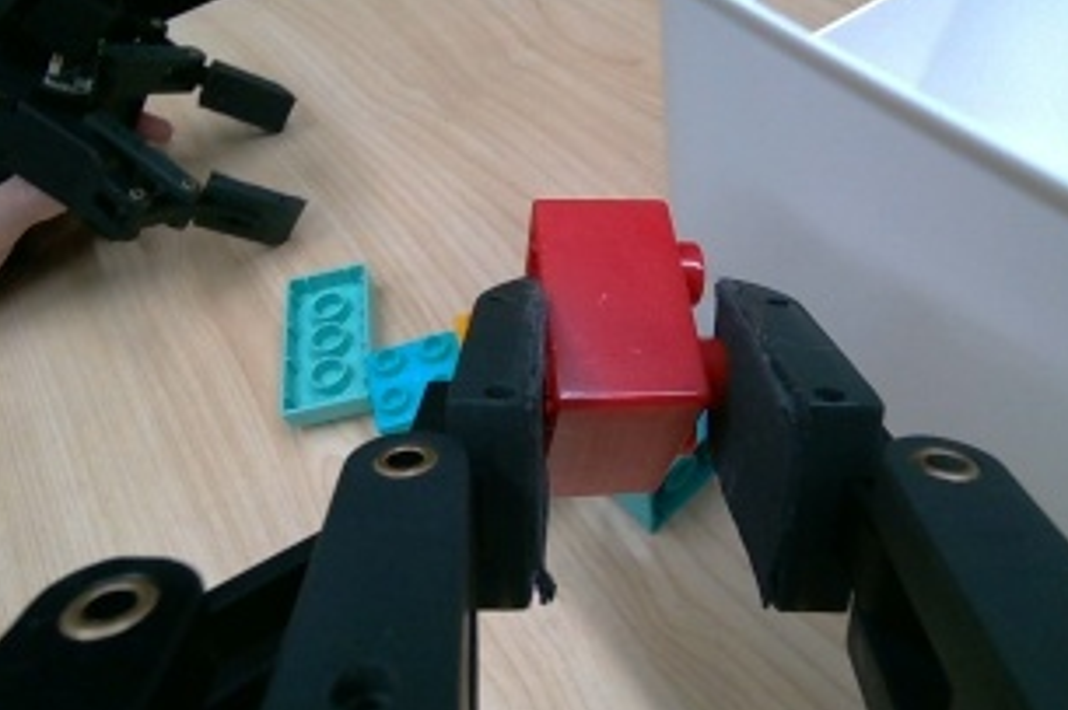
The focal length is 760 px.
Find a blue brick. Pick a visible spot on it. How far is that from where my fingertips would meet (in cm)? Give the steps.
Where the fingertips would meet: at (629, 362), depth ≈ 11.2 cm
Blue brick: at (327, 337), depth ≈ 28.5 cm
Forward = object depth − fingertip depth = 28.5 − 11.2 = 17.3 cm
Right of the fingertips ≈ -9.9 cm
Down from the fingertips ≈ 0.1 cm
Straight-line distance = √(forward² + right² + down²) = √(17.3² + (-9.9)² + 0.1²) = 19.9 cm
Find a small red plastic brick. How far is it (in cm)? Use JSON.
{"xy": [600, 393], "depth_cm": 9.4}
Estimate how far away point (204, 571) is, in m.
0.239
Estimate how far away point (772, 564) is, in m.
0.081
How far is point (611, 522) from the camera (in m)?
0.233
